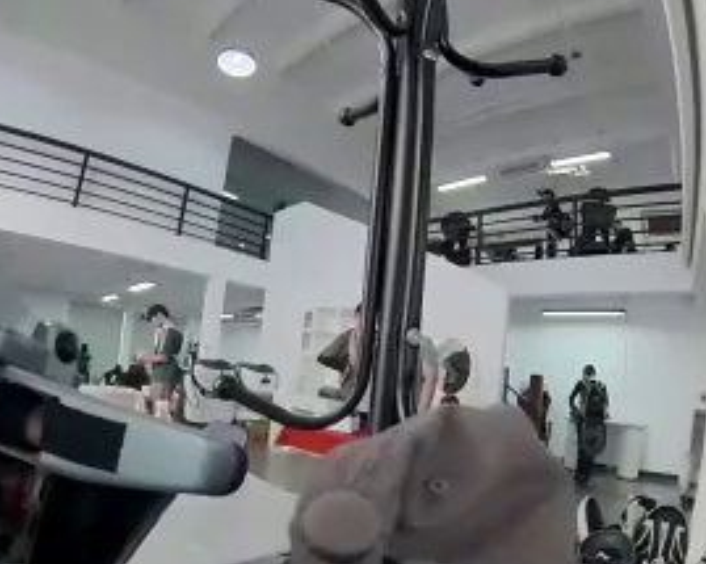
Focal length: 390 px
> the point at column 476, row 124 or the point at column 287, row 258 nearer to camera
the point at column 287, row 258
> the point at column 350, row 208 or the point at column 30, row 198 nearer to camera
the point at column 30, row 198
> the point at column 673, row 373 or the point at column 426, row 69 nearer to camera
the point at column 426, row 69
> How far is the point at column 87, row 258 from where the picture was taken? Answer in m.
4.96 metres
> Quick check: how far is the point at column 426, row 69 from the point at column 287, row 258? Answer in m.
5.62 metres
> How far does the point at column 87, row 258 sit from the point at column 476, row 124? Answer in m.
6.53 metres
> dist the point at column 673, row 373 to the point at column 30, row 198? Answer in m.
8.40 metres
